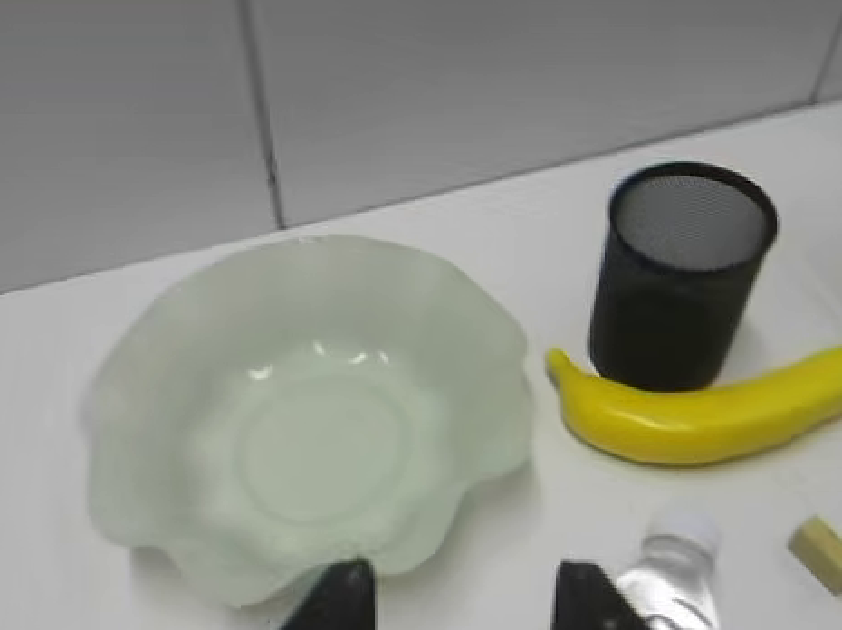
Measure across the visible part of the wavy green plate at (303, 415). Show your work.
Real span ≈ 20.8 cm
Edges: (87, 460), (523, 368)
Span in pixels = √((523 − 87)² + (460 − 368)²) = 446 px
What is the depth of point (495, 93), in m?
0.553
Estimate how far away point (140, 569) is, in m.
0.427
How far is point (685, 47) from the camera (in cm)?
57.2
